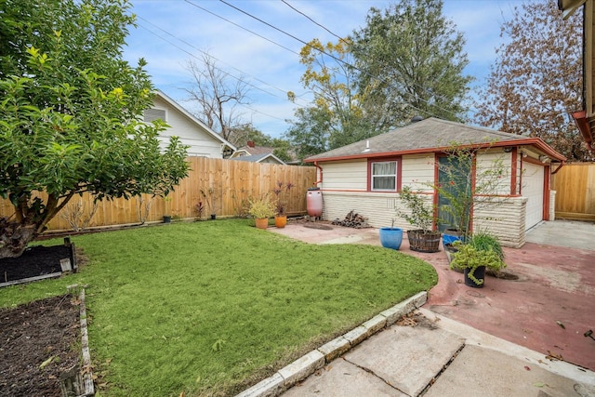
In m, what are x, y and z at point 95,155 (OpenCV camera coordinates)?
(-2.04, -0.43, 2.76)

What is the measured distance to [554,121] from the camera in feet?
45.7

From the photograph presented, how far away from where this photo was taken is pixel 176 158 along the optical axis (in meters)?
4.28

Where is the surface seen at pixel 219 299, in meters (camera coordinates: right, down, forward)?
(-0.87, 1.13, 3.06)

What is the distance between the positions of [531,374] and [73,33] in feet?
19.7

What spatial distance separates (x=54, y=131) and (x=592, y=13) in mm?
4882

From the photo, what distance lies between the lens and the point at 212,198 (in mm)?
8375

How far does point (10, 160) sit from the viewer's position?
8.39ft

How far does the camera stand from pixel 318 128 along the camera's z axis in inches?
711

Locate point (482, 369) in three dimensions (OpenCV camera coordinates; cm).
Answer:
(145, 134, 214)

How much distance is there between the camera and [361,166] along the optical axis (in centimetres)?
898

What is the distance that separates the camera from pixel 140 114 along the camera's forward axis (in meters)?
4.14

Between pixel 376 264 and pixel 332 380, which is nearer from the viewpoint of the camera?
pixel 332 380

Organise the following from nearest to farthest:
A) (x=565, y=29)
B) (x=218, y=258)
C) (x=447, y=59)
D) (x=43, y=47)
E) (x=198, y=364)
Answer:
(x=198, y=364)
(x=43, y=47)
(x=218, y=258)
(x=565, y=29)
(x=447, y=59)

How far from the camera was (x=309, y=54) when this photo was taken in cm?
1970

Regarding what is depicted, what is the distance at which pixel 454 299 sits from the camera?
345cm

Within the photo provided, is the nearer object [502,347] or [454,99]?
[502,347]

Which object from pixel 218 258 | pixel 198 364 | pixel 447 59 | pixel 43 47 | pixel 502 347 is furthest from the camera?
pixel 447 59

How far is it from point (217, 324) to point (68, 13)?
440cm

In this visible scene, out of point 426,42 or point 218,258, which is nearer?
point 218,258

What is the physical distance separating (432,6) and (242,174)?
1744 centimetres

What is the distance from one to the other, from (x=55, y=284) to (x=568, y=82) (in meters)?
20.3

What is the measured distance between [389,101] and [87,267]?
756 inches
